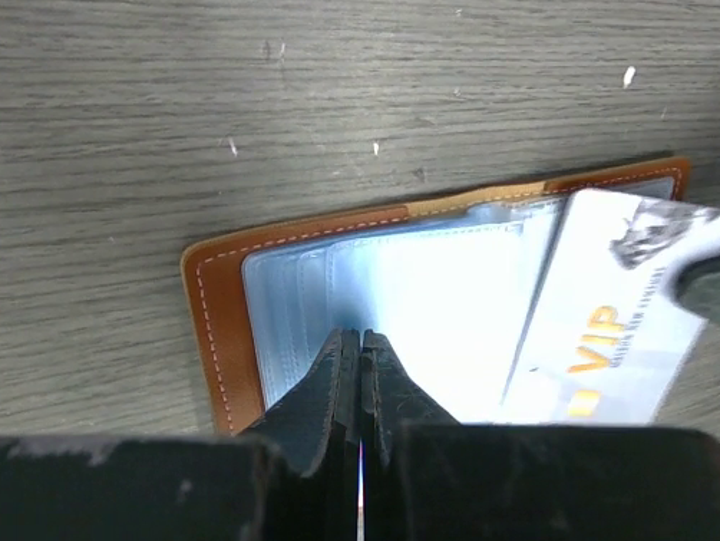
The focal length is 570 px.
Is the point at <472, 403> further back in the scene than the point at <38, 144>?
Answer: Yep
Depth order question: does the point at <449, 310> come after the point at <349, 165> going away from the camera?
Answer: Yep
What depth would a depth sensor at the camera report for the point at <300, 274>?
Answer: Roughly 14.0 cm
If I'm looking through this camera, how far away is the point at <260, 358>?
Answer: Roughly 14.5 cm
